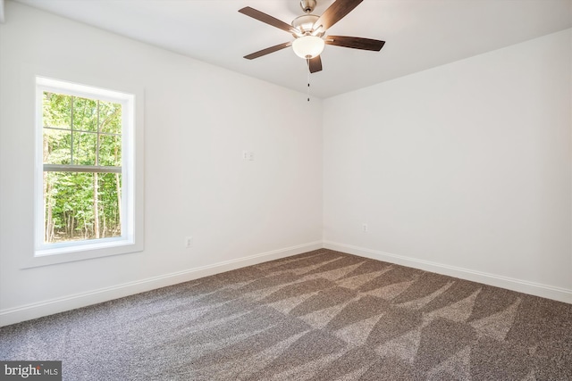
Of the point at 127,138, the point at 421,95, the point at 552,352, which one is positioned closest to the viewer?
the point at 552,352

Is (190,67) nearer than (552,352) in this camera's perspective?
No

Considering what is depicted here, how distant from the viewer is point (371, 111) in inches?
163

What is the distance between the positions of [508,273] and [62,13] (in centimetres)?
503

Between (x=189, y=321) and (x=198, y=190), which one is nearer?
(x=189, y=321)

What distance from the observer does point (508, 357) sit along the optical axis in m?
1.82

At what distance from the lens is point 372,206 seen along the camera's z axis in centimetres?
418

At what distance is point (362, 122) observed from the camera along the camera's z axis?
14.0ft

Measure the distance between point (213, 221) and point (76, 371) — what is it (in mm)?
1945

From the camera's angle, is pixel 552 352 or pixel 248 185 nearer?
pixel 552 352

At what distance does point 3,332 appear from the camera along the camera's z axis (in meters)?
2.09

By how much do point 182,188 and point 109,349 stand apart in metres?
1.70

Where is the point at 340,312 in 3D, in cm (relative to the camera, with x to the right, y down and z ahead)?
(48, 109, 244)

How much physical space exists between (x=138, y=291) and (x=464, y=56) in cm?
445

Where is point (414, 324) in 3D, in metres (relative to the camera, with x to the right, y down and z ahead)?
(1.04, 1.09, 2.23)

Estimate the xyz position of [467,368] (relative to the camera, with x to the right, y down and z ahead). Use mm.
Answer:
(1135, 1110, 1716)

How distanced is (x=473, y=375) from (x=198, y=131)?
329 cm

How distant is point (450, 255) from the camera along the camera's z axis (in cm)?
339

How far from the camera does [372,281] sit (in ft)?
10.5

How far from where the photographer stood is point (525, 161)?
2.86 m

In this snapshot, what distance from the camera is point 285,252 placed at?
424 cm

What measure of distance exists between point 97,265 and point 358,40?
3073 millimetres

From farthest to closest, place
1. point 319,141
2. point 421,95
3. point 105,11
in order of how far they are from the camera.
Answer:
point 319,141 → point 421,95 → point 105,11
